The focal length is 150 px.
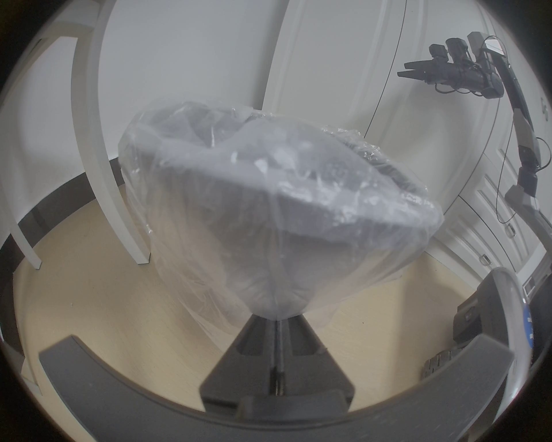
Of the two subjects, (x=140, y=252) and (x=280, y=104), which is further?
(x=280, y=104)

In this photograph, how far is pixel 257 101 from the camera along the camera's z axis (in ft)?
2.308

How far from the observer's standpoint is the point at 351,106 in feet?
1.192

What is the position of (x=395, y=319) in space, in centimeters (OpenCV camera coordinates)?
(26.5, 21.6, 23.5)

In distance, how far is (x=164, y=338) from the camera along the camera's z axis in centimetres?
14.4

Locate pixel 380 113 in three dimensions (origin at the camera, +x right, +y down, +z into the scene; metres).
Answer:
(0.320, -0.333, 0.329)

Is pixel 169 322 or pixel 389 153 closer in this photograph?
pixel 169 322

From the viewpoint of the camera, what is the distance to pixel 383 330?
217mm

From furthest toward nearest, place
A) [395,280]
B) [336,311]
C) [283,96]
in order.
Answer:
[283,96], [395,280], [336,311]

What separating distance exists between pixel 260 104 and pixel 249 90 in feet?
0.425

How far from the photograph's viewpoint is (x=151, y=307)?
16.8 cm

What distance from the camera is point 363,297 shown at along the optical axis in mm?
270

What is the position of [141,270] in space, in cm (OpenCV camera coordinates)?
(-24.2, 8.6, 20.3)

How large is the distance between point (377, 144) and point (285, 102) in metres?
0.351

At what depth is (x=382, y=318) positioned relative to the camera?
0.776ft

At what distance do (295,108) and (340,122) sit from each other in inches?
6.55

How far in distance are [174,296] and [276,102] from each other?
2.127 ft

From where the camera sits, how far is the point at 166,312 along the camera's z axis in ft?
0.566

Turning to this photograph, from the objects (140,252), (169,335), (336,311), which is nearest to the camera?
(169,335)

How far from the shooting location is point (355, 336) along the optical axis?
20.5cm

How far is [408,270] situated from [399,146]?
391 millimetres

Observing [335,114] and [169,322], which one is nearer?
[169,322]

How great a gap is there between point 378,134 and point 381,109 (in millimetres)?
80
